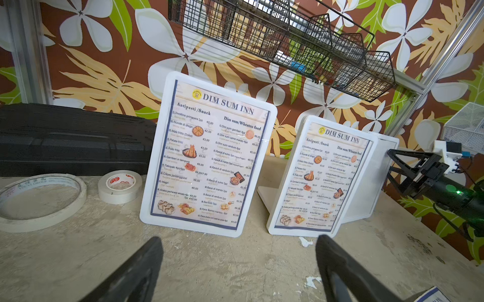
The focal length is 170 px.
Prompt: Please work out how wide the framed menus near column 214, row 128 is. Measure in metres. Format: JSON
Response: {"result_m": 0.17}

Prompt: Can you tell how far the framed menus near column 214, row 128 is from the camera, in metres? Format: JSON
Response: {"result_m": 0.26}

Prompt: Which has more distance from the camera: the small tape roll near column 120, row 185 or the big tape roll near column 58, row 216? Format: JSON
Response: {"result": "small tape roll"}

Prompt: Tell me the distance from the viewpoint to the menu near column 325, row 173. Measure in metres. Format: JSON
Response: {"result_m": 0.32}

